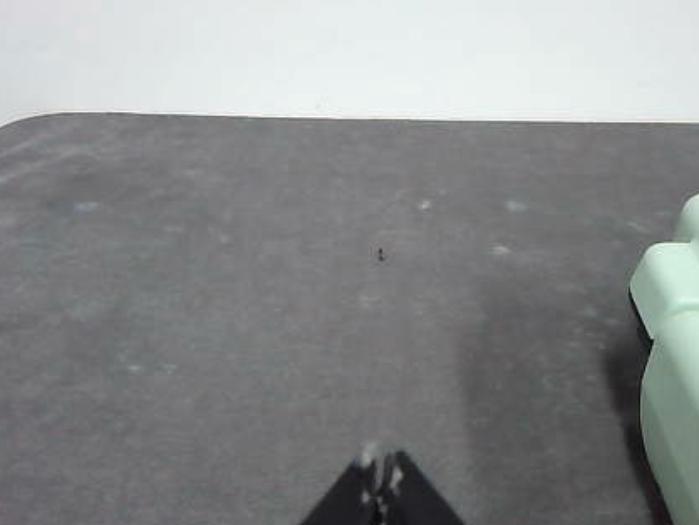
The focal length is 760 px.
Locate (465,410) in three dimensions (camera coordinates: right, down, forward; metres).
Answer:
(0.052, 0.067, 0.339)

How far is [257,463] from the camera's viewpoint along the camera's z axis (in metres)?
0.312

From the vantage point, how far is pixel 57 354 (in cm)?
38.5

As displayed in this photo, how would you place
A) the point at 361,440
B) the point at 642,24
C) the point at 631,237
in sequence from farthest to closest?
the point at 642,24
the point at 631,237
the point at 361,440

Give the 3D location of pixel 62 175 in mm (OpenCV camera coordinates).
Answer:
(-219, -66, 600)

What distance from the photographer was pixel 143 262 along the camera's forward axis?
47.0 centimetres

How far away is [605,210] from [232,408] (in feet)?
1.022

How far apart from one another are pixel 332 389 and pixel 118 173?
0.327 m

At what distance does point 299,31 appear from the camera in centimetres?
67.9

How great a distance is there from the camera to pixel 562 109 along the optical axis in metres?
0.698

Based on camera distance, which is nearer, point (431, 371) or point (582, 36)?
point (431, 371)

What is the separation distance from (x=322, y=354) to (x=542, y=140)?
0.365 m

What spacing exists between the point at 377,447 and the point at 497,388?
71 millimetres

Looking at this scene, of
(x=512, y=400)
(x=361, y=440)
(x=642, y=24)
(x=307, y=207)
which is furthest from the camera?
(x=642, y=24)

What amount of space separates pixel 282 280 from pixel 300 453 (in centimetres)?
14.8

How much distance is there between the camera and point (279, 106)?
0.709 meters

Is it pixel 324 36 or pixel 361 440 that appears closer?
pixel 361 440

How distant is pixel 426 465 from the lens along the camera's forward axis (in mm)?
309

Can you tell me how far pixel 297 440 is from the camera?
32.4cm

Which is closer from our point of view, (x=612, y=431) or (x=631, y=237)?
(x=612, y=431)

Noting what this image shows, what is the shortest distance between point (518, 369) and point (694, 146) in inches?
14.75

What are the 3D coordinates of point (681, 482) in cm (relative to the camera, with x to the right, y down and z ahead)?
(11.3, 7.5, 25.2)

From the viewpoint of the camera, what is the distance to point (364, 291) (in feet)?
1.426
